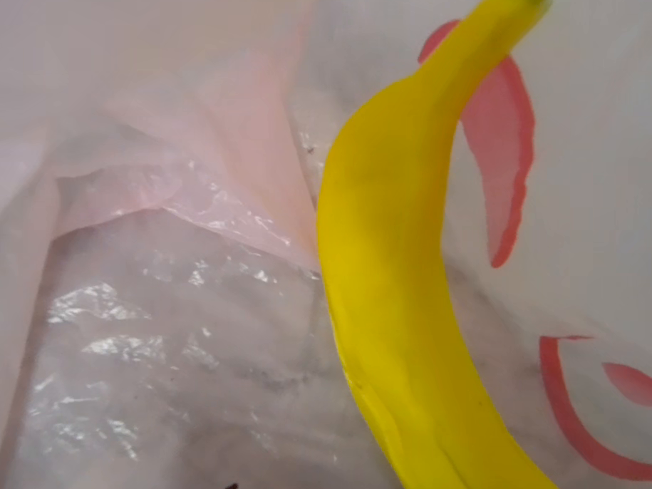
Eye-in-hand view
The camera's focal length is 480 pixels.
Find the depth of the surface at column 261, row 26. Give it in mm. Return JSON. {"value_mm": 180}
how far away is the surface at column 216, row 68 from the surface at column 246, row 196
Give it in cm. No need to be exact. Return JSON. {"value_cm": 5}
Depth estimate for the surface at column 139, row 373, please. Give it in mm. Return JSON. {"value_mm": 135}
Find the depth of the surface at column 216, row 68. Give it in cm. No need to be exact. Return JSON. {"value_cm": 17}
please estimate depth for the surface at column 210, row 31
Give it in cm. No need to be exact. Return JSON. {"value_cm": 18}
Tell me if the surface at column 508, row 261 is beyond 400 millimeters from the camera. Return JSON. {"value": false}
